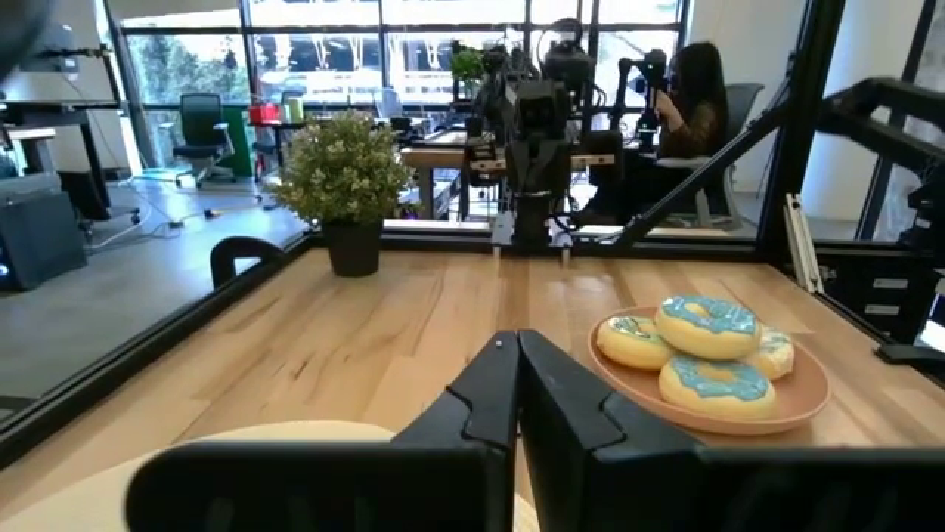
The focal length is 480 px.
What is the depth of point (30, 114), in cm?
319.3
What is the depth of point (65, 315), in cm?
245.6
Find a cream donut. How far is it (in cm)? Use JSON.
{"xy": [631, 345], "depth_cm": 41.5}
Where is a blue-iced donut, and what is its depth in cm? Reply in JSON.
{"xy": [710, 327], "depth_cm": 38.1}
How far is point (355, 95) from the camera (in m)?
4.094
